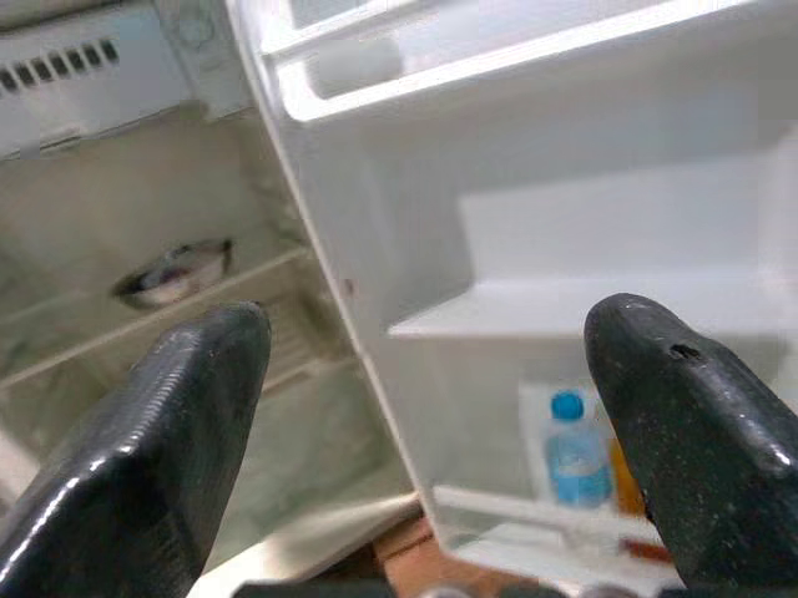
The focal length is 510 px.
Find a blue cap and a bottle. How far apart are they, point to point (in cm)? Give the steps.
Blue cap: pixel (566, 404), depth ≈ 50.5 cm
Bottle: pixel (577, 455), depth ≈ 52.6 cm
Gap across the image ≈ 6.0 cm
Depth gap = 52.6 - 50.5 = 2.1 cm
Total distance = √(gap across the image² + depth gap²) = √(6.0² + 2.1²) = 6.4 cm
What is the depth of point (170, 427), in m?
0.062
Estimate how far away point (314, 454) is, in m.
0.797
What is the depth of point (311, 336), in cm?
83.0
